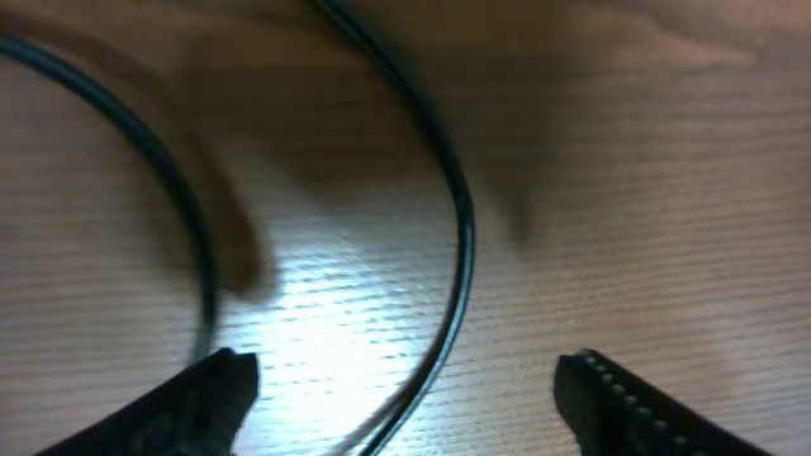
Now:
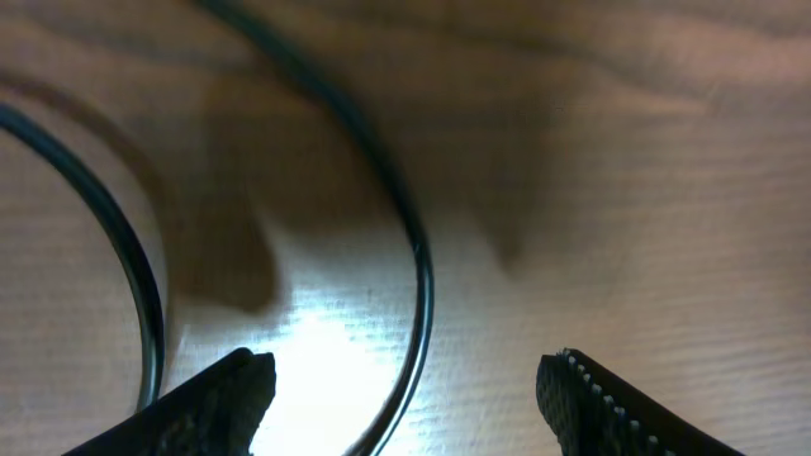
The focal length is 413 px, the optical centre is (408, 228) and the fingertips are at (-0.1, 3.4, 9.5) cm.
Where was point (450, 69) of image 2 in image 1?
[490, 16]
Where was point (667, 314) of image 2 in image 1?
[692, 287]
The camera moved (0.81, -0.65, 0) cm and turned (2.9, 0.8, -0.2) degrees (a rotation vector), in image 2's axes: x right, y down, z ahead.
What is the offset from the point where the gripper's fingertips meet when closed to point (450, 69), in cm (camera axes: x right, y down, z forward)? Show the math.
Same point in image 1: (490, 16)
Lens distortion: small
With the camera's turn undone = (490, 16) rotated by (-2.9, -0.8, 0.2) degrees = (483, 43)
Parallax in x = 483 - 450 = 33 px
Pixels from centre = 483 - 408 = 75 px
Depth = (focal length × move right - pixels from centre × move ahead) / parallax = (413 × 0.81 - 75 × 0) / 33 = (334.53 - 0) / 33 = 334.53 / 33 = 10.1 cm
Right of the camera = (x - centre x) × depth / focal length = (450 - 408) × 10.1 / 413 = 1.0 cm
Down from the camera = (y - centre y) × depth / focal length = (69 - 228) × 10.1 / 413 = -3.9 cm
From the fingertips = (right, down, depth) - fingertips = (1.0, -3.9, 10.1) - (-0.1, 3.4, 9.5) = (1.1, -7.3, 0.6) cm
Between the fingers? no
